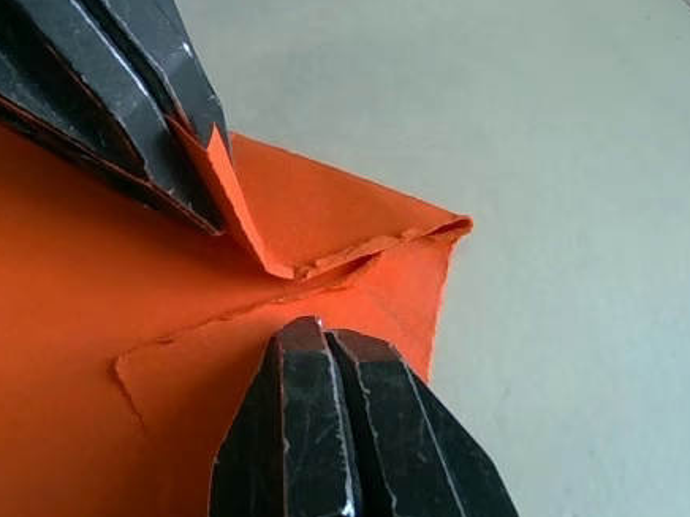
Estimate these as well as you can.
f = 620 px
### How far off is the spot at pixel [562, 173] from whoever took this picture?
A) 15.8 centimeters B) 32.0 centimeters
A

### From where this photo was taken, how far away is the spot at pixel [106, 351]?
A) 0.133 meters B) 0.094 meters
B

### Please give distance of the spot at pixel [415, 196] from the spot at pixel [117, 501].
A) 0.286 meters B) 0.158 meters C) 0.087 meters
C

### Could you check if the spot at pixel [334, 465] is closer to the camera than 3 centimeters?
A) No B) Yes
A

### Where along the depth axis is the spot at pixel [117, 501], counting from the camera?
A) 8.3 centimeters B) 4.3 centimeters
A

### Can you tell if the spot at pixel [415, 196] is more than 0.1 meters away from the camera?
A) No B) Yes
B

